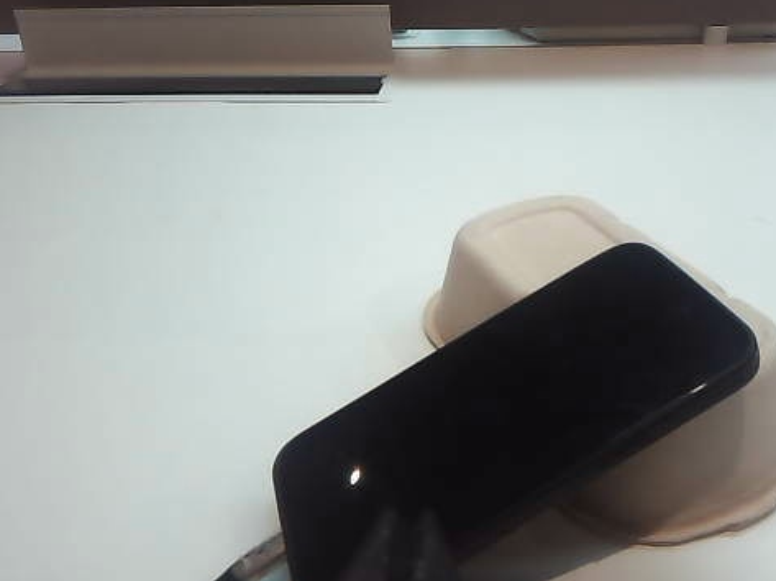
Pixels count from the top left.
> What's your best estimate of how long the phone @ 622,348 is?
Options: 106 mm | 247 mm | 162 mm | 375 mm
162 mm
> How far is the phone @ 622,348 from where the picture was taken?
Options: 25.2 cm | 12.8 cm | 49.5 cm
25.2 cm
